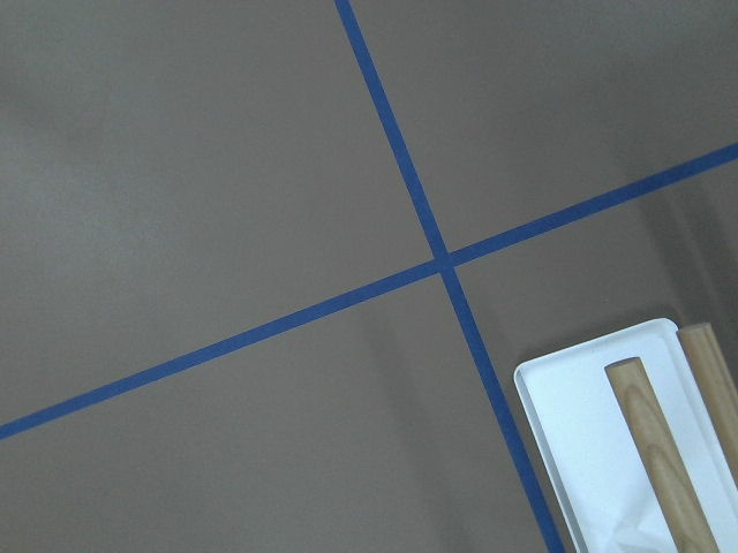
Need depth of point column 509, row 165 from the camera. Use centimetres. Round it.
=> About 37 centimetres from the camera.
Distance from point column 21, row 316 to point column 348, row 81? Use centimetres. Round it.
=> My estimate is 31 centimetres.
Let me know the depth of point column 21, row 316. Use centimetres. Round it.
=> I'd estimate 41 centimetres.
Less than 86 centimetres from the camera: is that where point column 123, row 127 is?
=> yes
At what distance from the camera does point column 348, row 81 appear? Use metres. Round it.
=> Around 0.39 metres.
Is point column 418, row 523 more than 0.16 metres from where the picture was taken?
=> yes
